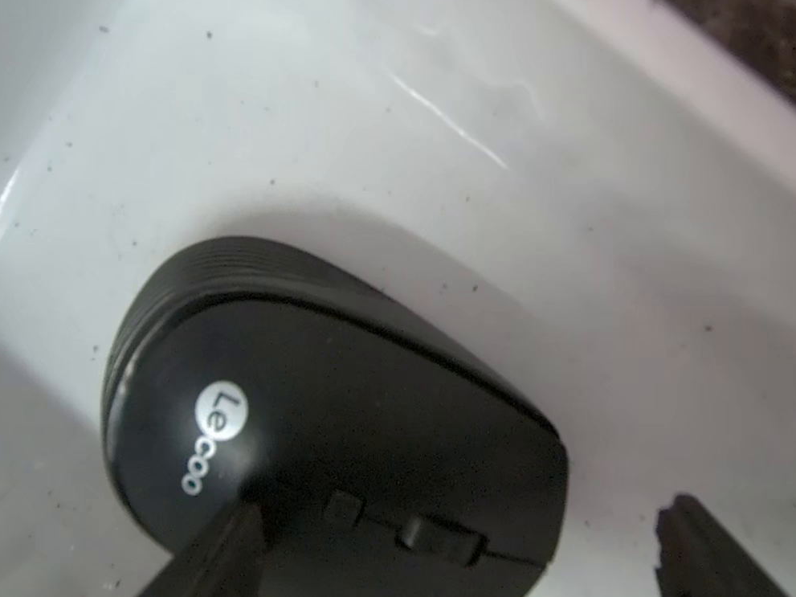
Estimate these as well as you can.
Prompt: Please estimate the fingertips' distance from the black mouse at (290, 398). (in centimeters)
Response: The black mouse at (290, 398) is 3.7 centimeters away.

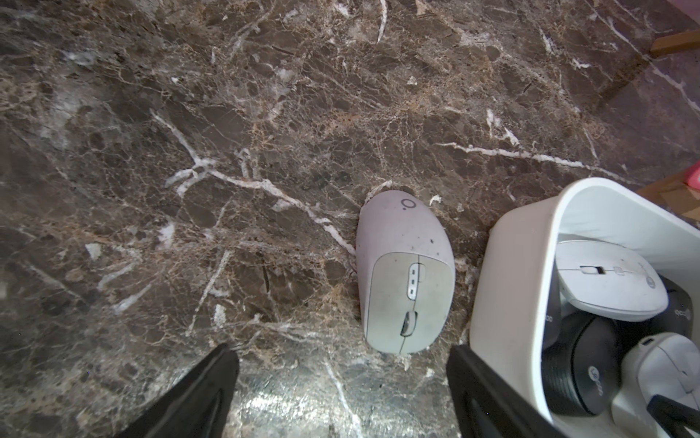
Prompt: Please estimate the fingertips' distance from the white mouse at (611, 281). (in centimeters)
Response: The white mouse at (611, 281) is 23.7 centimeters away.

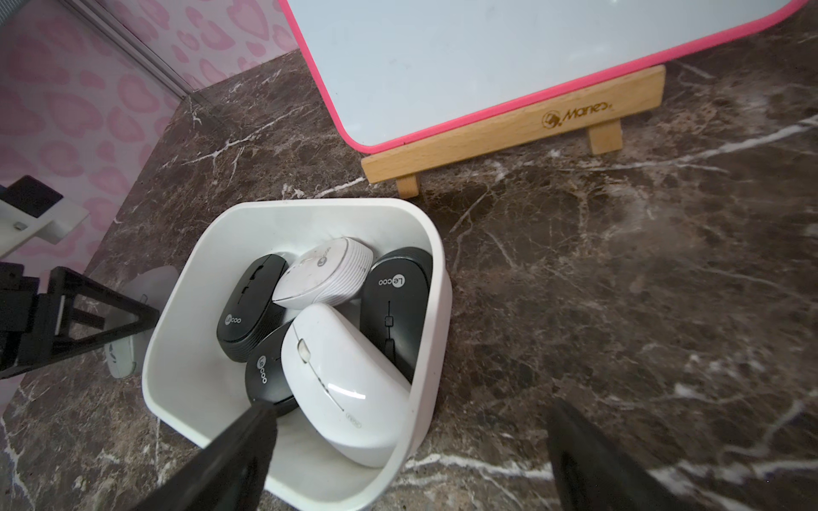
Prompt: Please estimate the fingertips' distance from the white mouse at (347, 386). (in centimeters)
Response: The white mouse at (347, 386) is 8.6 centimeters away.

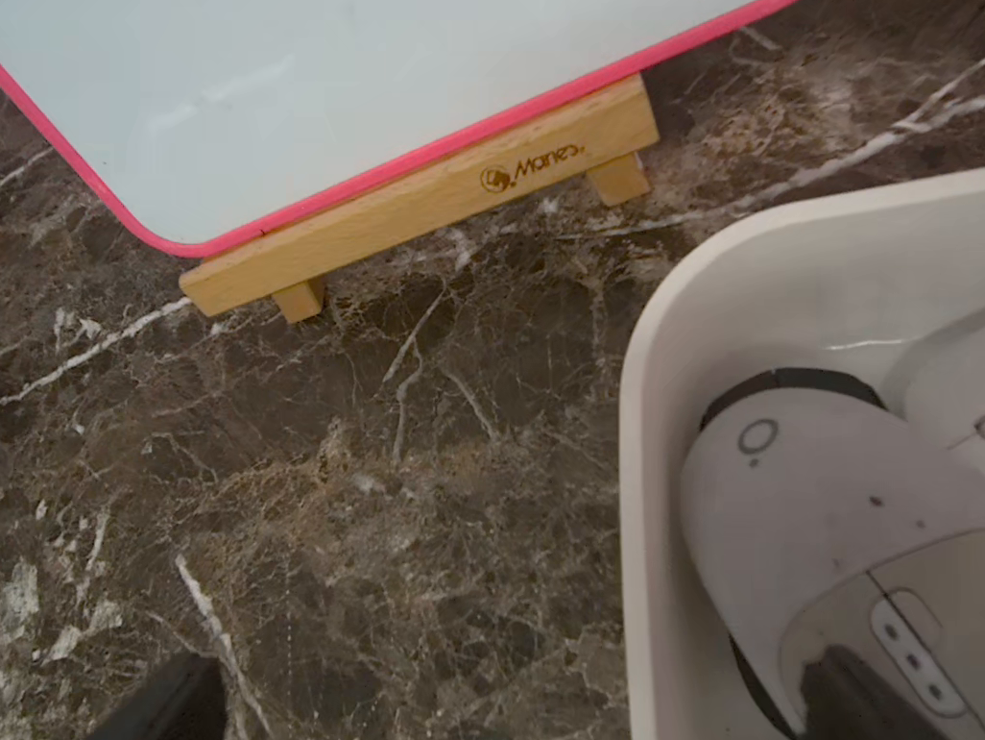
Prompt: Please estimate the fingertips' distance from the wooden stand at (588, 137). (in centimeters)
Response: The wooden stand at (588, 137) is 16.4 centimeters away.

